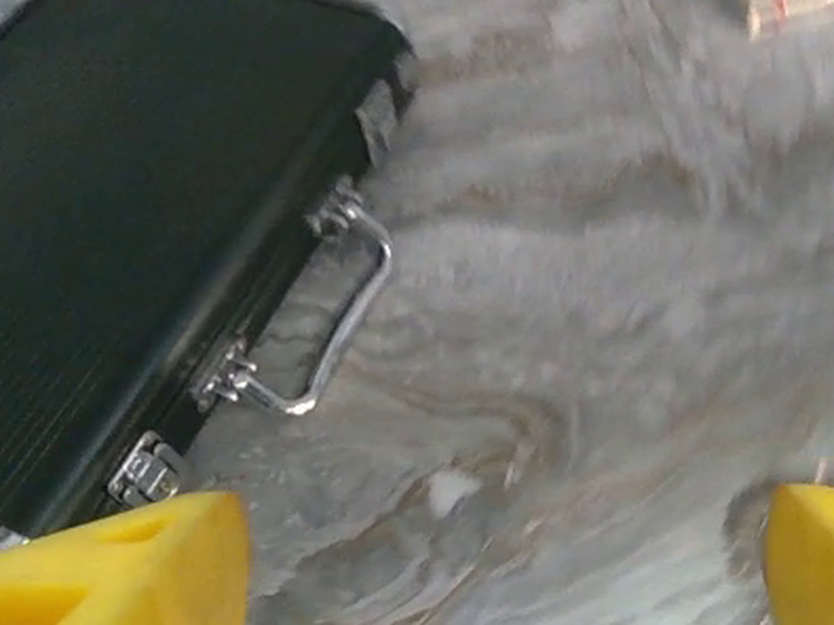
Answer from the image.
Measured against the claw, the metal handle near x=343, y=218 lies left.
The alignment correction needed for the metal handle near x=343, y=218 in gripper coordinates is 7.5cm left and 9.6cm down.
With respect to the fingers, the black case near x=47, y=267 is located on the left.
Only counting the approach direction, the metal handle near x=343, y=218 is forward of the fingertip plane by 28.9cm.
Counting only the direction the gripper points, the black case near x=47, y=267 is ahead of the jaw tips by 22.9cm.
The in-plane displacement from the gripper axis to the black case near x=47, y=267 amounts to 18.8cm left and 9.1cm down.
